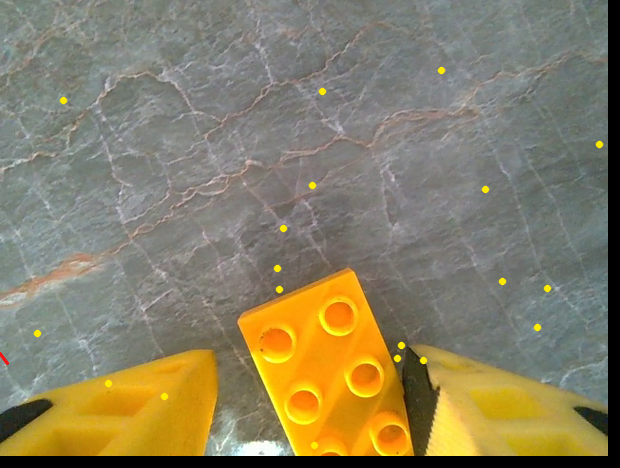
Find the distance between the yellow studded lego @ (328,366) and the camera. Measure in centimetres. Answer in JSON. {"estimate_cm": 9.0}
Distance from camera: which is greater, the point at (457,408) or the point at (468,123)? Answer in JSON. {"estimate": "point at (468,123)"}
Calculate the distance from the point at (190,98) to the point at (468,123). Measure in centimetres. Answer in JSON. {"estimate_cm": 7.7}
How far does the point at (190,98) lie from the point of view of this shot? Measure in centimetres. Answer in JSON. {"estimate_cm": 10.1}
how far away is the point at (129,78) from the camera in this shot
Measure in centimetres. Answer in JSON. {"estimate_cm": 10.1}
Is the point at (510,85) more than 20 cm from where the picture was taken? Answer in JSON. {"estimate": false}
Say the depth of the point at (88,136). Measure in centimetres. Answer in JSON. {"estimate_cm": 10.1}
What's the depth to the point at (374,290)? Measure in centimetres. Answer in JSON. {"estimate_cm": 10.2}
